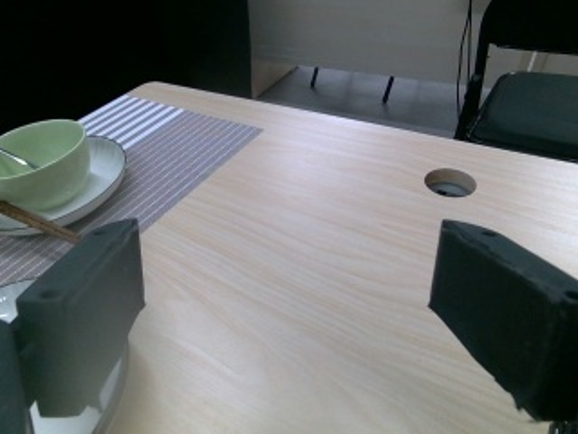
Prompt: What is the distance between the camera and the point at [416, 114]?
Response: That's 72.8 inches.

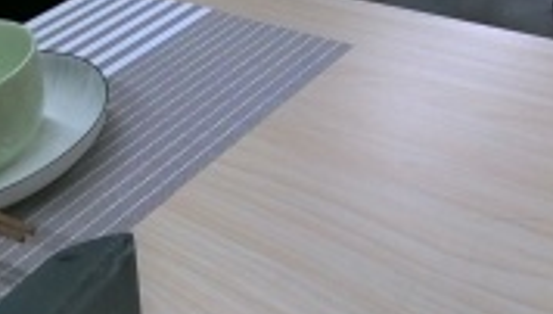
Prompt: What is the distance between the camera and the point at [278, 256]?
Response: That's 14.3 inches.

